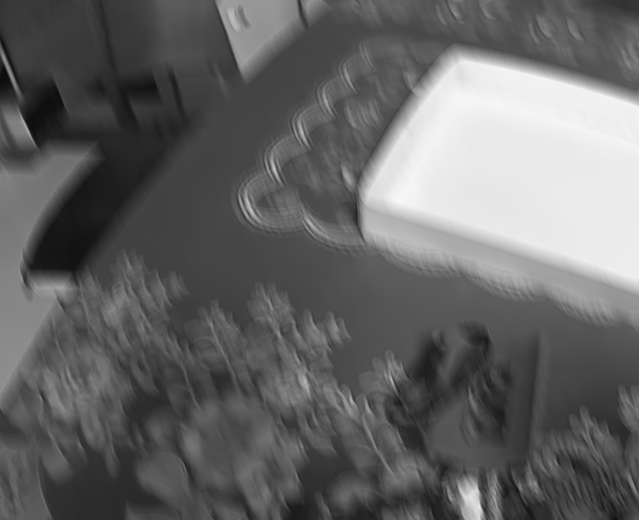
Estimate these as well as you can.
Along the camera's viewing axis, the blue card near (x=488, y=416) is 24 centimetres out.
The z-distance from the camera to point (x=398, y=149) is 35 centimetres.
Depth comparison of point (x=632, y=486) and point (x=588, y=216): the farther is point (x=588, y=216).
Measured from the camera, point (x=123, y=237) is 36 centimetres away.
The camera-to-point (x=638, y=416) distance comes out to 23 centimetres.
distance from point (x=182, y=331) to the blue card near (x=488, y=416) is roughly 17 centimetres
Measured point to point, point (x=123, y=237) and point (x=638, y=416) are 34 centimetres apart.
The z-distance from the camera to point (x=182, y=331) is 30 centimetres.
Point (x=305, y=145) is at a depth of 40 centimetres.
